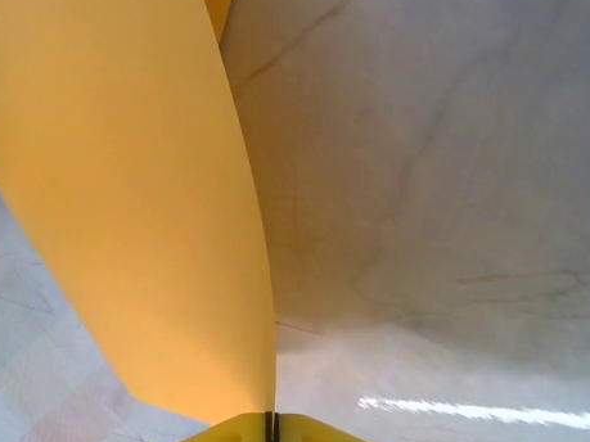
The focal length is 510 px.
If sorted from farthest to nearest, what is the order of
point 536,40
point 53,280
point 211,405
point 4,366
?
point 4,366 > point 53,280 > point 211,405 > point 536,40

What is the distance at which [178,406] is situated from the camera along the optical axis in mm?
152

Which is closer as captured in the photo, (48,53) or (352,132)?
(352,132)

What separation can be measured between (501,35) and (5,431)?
0.401 metres

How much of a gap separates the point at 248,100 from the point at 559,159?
0.164 ft

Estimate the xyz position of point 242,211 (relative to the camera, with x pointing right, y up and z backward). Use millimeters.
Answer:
(-10, 2, -96)

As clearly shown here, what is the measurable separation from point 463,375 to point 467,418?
11 millimetres

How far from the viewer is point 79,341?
18.7cm

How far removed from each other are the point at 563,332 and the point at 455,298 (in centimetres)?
1.7

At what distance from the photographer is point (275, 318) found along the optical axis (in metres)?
0.116

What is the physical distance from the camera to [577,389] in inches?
3.35

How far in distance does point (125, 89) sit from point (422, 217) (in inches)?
2.36

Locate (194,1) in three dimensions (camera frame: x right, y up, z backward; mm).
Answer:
(-16, 34, -79)

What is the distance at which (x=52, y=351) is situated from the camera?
0.683ft

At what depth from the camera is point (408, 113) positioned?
0.077 meters

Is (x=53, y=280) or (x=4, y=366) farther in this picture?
(x=4, y=366)

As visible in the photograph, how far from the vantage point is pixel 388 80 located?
76mm

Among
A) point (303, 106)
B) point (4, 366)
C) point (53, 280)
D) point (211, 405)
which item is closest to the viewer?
point (303, 106)

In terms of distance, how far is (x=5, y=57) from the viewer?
114 millimetres

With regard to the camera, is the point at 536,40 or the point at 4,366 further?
the point at 4,366

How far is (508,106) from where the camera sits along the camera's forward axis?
7.0 centimetres

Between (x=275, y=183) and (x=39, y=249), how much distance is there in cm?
9.2

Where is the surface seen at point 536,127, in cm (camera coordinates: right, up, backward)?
(3.2, 1.2, -6.9)
